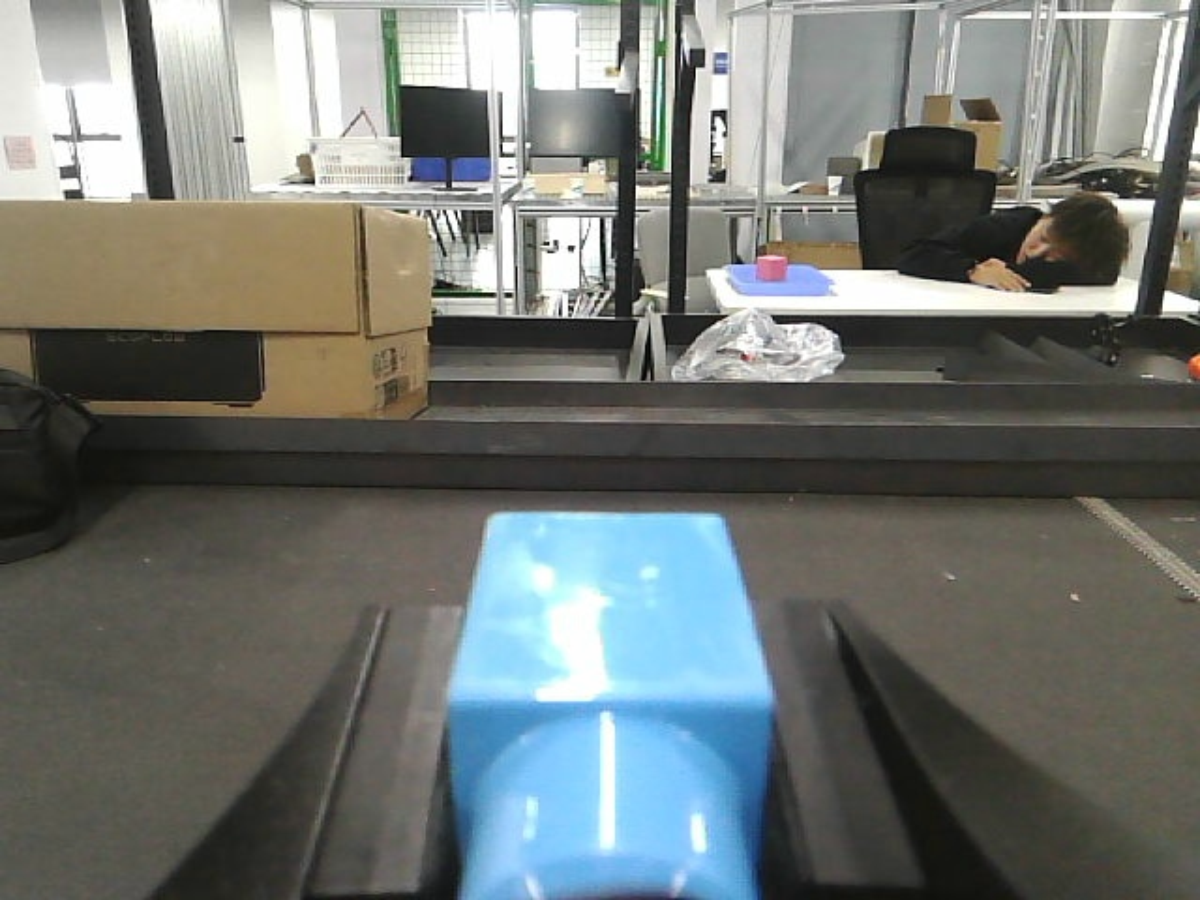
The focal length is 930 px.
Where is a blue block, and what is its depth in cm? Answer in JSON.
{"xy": [612, 629], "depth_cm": 8.9}
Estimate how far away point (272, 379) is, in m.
0.956
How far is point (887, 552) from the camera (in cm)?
81.4
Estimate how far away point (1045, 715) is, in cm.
59.9
